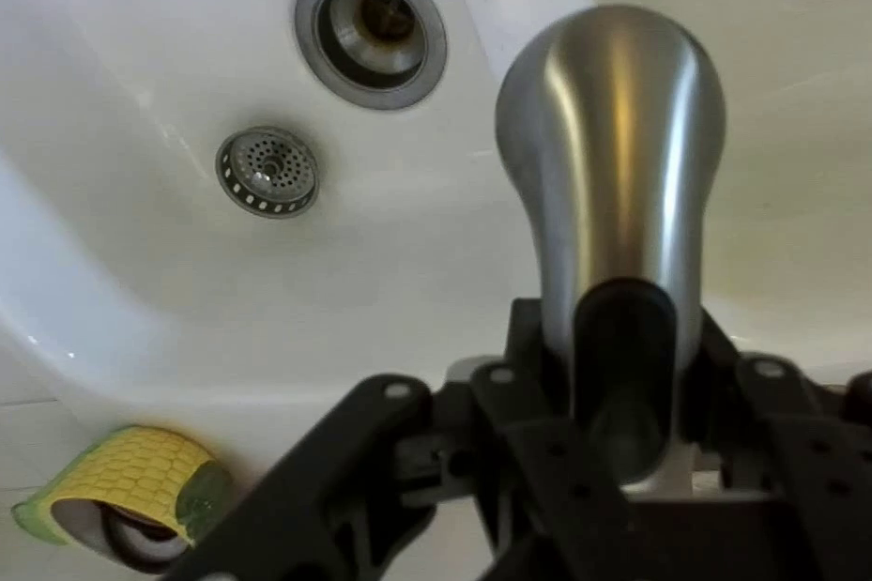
The distance from the drain @ (370, 34) to the strainer @ (266, 170) is 150 mm.
The strainer is roughly 83 mm across.
